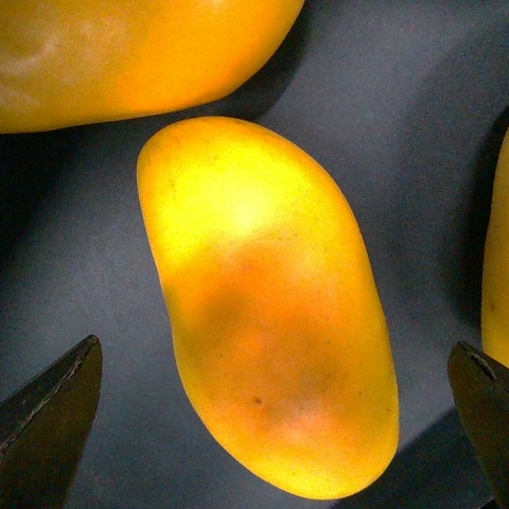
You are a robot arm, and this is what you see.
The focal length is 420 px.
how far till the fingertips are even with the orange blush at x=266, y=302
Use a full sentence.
Counting only the direction the gripper points, the orange blush at x=266, y=302 is ahead of the jaw tips by 0.9 cm.
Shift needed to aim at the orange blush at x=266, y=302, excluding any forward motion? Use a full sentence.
Centering the claw on the orange blush at x=266, y=302 means moving it 0.1 cm to the left and 0.9 cm up.
